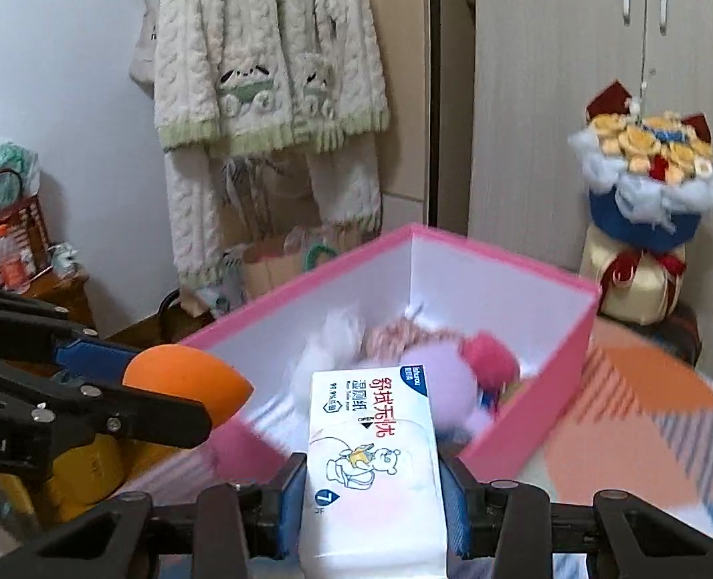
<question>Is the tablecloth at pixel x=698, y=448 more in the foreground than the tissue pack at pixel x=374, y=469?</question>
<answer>nope</answer>
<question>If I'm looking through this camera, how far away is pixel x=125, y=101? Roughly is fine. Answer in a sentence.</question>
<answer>The estimated depth of pixel x=125, y=101 from the camera is 54 inches.</answer>
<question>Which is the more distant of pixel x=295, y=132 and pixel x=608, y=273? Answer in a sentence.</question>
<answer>Comparing pixel x=608, y=273 and pixel x=295, y=132, the more distant object is pixel x=295, y=132.</answer>
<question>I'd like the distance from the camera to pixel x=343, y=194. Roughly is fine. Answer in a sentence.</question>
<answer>The image puts pixel x=343, y=194 at a depth of 52 inches.</answer>
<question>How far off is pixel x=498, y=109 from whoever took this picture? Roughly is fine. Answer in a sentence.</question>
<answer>Looking through the camera, pixel x=498, y=109 is about 38 inches away.</answer>
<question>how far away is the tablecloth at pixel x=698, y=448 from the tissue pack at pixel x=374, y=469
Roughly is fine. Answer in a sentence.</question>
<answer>The direct distance between the tissue pack at pixel x=374, y=469 and the tablecloth at pixel x=698, y=448 works out to 15 inches.</answer>
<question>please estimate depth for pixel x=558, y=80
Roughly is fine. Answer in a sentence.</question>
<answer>The depth at pixel x=558, y=80 is 35 inches.</answer>
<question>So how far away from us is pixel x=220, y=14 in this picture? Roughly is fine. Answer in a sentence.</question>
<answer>Seen from the camera, pixel x=220, y=14 lies at a depth of 34 inches.</answer>
